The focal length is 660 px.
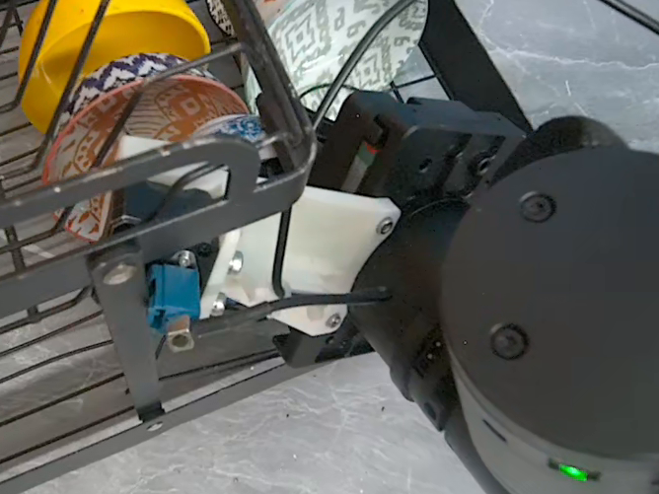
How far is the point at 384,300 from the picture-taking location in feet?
0.733

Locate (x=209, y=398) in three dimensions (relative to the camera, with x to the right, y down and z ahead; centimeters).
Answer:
(-6.9, 7.8, 36.0)

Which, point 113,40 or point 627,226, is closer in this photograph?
point 627,226

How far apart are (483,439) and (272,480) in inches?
9.51

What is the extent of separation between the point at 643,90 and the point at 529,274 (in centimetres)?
44.4

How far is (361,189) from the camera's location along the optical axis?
0.727 ft

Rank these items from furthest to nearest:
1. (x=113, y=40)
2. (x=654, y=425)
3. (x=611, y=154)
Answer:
(x=113, y=40), (x=611, y=154), (x=654, y=425)

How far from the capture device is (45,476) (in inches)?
13.01

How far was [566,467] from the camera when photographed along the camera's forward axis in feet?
0.459

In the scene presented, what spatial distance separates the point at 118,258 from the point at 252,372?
9.12 inches

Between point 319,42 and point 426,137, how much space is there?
0.701 feet

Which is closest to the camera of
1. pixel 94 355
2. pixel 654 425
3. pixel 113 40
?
pixel 654 425

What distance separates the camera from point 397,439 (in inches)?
15.53

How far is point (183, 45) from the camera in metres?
0.358

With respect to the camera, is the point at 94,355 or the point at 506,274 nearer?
the point at 506,274

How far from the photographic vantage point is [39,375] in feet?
1.170

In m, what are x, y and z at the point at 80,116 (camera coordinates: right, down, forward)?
(-0.120, -0.058, 0.301)

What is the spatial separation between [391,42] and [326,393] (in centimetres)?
21.3

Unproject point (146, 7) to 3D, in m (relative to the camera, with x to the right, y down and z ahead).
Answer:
(-0.095, -0.115, 0.327)

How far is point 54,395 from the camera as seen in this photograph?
355 millimetres

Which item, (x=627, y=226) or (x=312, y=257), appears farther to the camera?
(x=312, y=257)

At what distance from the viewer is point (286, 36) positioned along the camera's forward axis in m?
0.380
